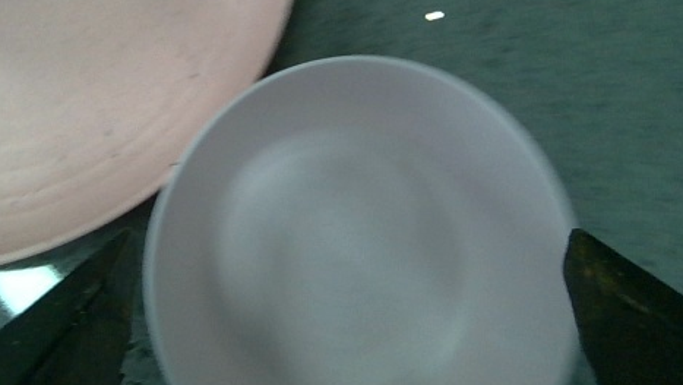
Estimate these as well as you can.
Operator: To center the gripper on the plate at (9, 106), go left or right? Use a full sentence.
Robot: From the hand's current position, the plate at (9, 106) is to the left.
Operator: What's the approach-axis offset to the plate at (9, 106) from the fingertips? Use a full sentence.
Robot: Along where the gripper points, the separation between its tips and the plate at (9, 106) is 10.2 cm.
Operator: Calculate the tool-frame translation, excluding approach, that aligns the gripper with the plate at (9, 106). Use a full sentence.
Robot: The in-plane displacement from the gripper axis to the plate at (9, 106) amounts to 10.7 cm to the left and 3.0 cm down.
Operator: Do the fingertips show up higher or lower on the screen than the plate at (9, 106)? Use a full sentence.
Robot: In the photo, the fingertips appear lower than the plate at (9, 106).
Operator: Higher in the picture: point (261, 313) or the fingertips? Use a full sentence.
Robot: The fingertips are higher in the picture.
